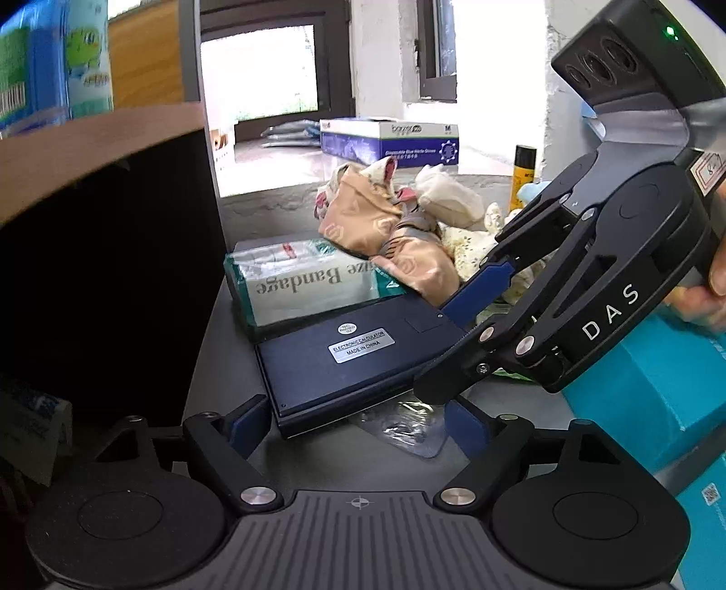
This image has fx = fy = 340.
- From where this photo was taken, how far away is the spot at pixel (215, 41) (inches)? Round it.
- Roughly 33 inches.
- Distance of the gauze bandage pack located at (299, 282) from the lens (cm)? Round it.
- I'd estimate 20 centimeters.
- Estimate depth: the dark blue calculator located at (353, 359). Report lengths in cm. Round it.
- I'd estimate 16 centimeters.
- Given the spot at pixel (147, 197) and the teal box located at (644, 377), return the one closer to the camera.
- The teal box located at (644, 377), by the look of it.
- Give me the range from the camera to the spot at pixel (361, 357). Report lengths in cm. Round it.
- That's 16 centimeters.
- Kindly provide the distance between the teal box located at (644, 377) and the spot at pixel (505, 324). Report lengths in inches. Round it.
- Close to 3 inches.
